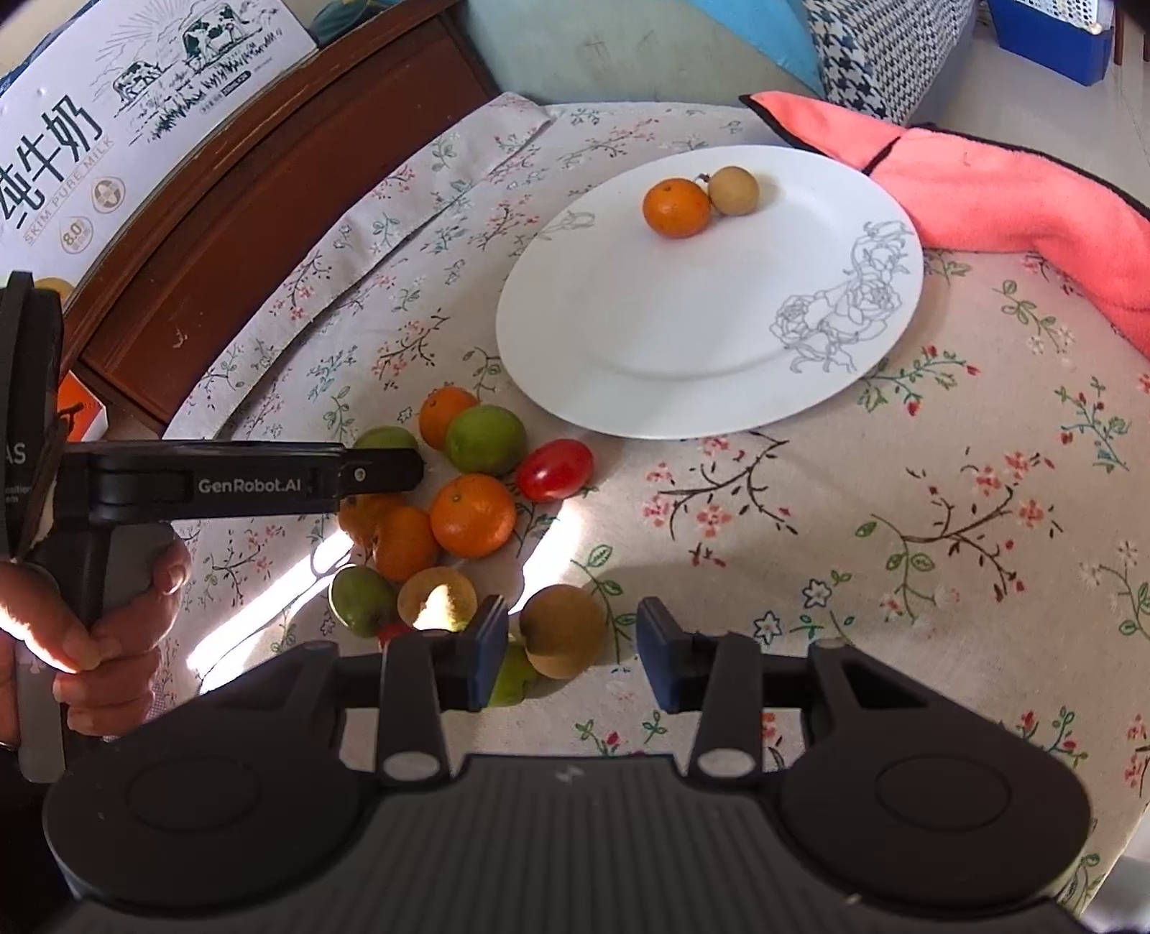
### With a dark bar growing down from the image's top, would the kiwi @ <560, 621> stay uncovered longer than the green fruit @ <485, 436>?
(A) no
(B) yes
(B)

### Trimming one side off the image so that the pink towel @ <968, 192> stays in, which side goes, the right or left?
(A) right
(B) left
(B)

